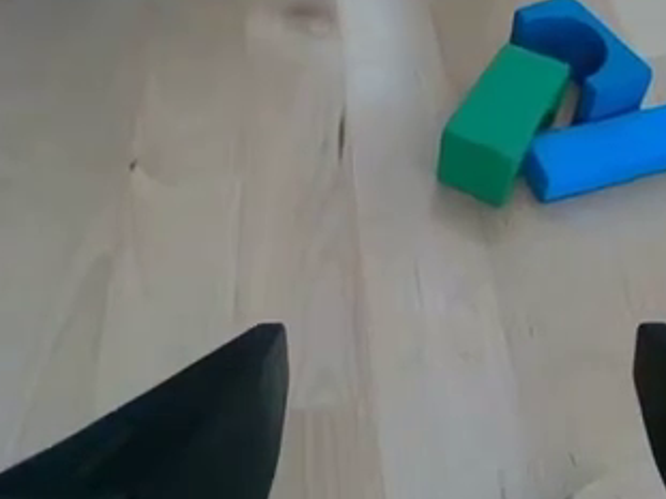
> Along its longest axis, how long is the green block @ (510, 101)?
roughly 6.7 cm
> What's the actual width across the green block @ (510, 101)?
roughly 3.0 cm
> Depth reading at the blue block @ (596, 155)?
roughly 27.5 cm
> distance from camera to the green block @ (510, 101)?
roughly 27.1 cm
